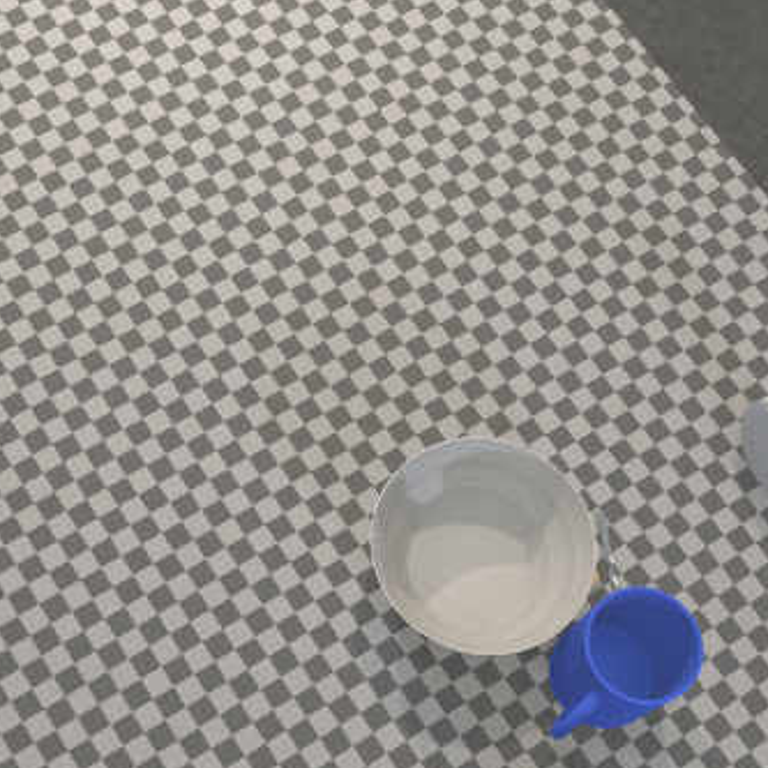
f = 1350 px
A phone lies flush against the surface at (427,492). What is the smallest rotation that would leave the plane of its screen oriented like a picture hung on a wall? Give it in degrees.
approximately 33°

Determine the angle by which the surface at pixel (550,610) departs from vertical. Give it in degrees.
approximately 30°

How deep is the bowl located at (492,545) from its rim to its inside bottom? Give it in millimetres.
approximately 63 millimeters

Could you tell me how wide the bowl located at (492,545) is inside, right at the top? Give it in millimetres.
approximately 167 millimeters

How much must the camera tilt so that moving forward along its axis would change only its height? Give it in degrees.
approximately 25°

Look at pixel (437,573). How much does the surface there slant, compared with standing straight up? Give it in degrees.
approximately 90°

